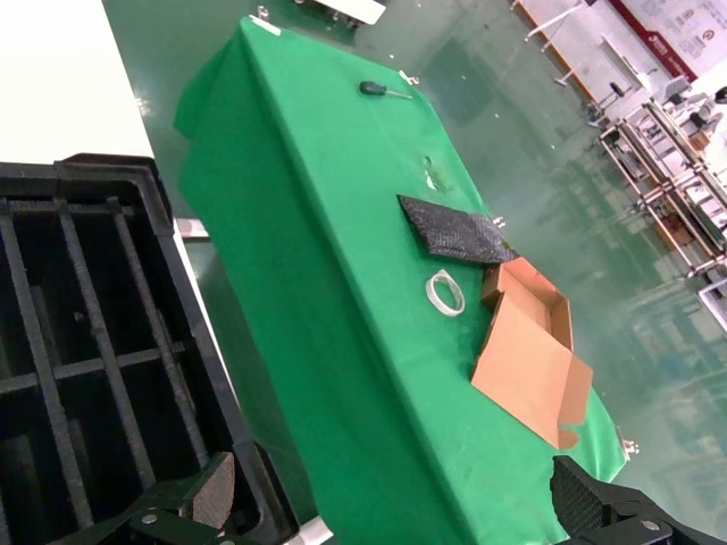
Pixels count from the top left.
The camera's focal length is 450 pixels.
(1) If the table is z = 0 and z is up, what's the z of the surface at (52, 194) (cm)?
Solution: Approx. 13.6 centimeters.
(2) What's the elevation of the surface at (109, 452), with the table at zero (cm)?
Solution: Approx. 10.3 centimeters.
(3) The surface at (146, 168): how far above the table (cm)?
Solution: Approx. 16.3 centimeters.
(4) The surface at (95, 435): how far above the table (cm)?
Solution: Approx. 8.9 centimeters.
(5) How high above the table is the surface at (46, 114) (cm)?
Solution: Approx. 0.0 centimeters.
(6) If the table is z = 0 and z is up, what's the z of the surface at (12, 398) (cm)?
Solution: Approx. 11.9 centimeters.
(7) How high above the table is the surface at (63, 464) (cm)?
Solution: Approx. 13.5 centimeters.
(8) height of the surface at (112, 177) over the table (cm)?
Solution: Approx. 16.0 centimeters.
